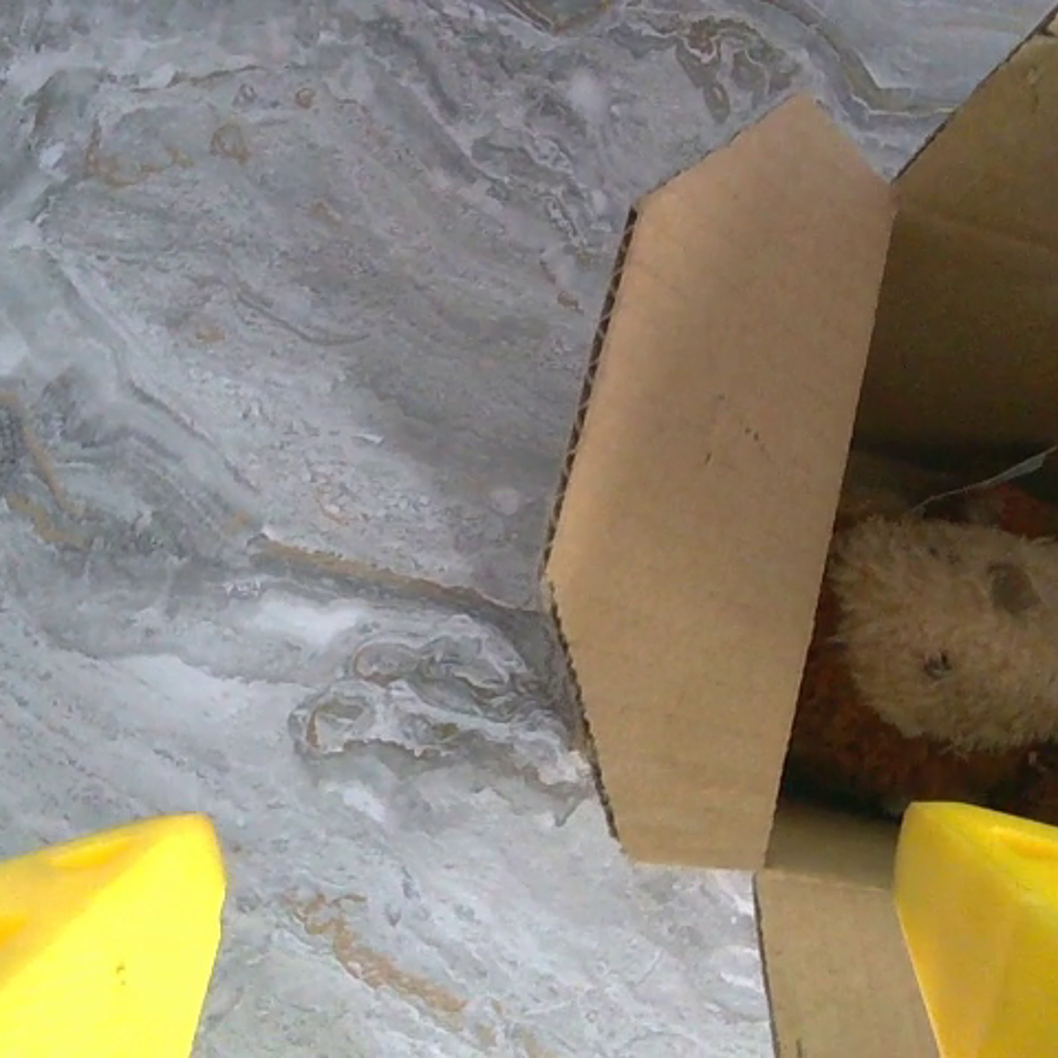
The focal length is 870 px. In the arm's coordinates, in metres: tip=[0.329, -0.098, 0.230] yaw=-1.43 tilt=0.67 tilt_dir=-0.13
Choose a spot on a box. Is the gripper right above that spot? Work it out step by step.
Box: pixel (1032, 296)
Where the gripper would land: (426, 750)
Gap right in the image ≈ 0.122 m
Gap up in the image ≈ 0.106 m
Image right, in the arm's axes = (cos(yaw), sin(yaw)) = (cos(-1.43), sin(-1.43)) = (0.140, -0.990)
Image up, in the arm's axes = (-sin(yaw), cos(yaw)) = (0.990, 0.140)
Move = gap right × image right + gap up × image up = 0.122 × (0.140, -0.990) + 0.106 × (0.990, 0.140) = (0.122, -0.106) m
Goal = tip + move = (0.329, -0.098) + (0.122, -0.106) = (0.451, -0.204) m
Length of the move = √(0.122² + (-0.106)²) = 0.162 m
Lined up (within 0.02 m)? 0.162 ≥ 0.02, so no
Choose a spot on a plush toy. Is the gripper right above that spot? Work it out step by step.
Plush toy: pixel (1019, 671)
Where the gripper would land: (426, 750)
Gap right in the image ≈ 0.151 m
Gap up in the image ≈ 0.025 m
Image right, in the arm's axes = (cos(yaw), sin(yaw)) = (cos(-1.43), sin(-1.43)) = (0.140, -0.990)
Image up, in the arm's axes = (-sin(yaw), cos(yaw)) = (0.990, 0.140)
Move = gap right × image right + gap up × image up = 0.151 × (0.140, -0.990) + 0.025 × (0.990, 0.140) = (0.046, -0.146) m
Goal = tip + move = (0.329, -0.098) + (0.046, -0.146) = (0.375, -0.244) m
Length of the move = √(0.046² + (-0.146)²) = 0.153 m
Lined up (within 0.02 m)? 0.153 ≥ 0.02, so no
